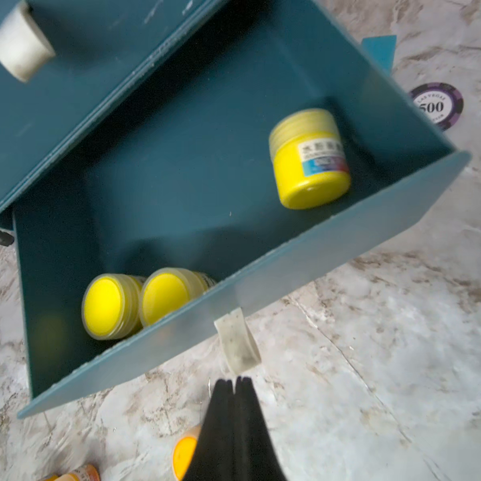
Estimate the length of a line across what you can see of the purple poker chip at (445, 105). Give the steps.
Actual size ≈ 3.6 cm
Endpoints: (423, 84), (458, 118)
Size in pixels = √((458 − 423)² + (118 − 84)²) = 49 px
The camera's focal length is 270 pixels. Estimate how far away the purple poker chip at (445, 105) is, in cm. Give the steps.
Depth = focal length × actual size ÷ size in pixels = 270 × 3.6 ÷ 49 = 19.8 cm
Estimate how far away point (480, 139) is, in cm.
18.7
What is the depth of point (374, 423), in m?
0.176
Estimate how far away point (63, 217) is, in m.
0.184
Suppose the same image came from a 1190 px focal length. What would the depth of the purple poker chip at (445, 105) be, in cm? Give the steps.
Depth = focal length × actual size ÷ size in pixels = 1190 × 3.6 ÷ 49 = 87.4 cm
